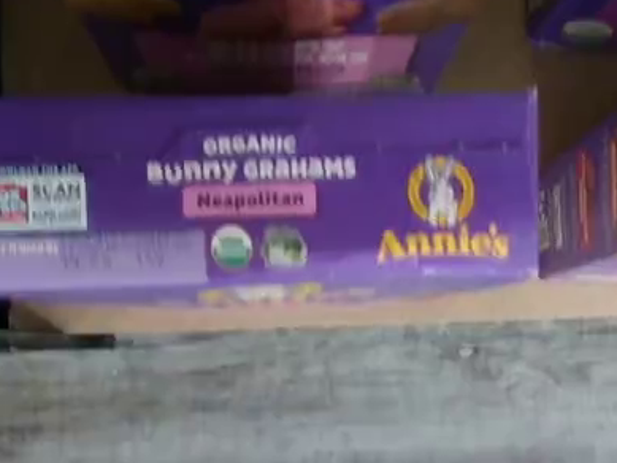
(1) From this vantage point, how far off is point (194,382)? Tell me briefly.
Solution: Looking through the camera, point (194,382) is about 49.2 cm away.
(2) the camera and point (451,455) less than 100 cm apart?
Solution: yes
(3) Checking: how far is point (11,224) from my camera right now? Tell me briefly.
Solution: Relative to the camera, point (11,224) sits at a depth of 22.6 cm.
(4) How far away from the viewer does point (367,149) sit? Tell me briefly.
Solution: The distance from the camera to point (367,149) is 22.9 cm.
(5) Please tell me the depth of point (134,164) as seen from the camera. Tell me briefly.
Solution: The range from the camera to point (134,164) is 22.7 cm.
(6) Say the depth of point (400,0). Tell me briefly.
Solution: The depth of point (400,0) is 31.7 cm.
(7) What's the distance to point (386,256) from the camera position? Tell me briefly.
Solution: In this image, the depth of point (386,256) is roughly 22.6 cm.
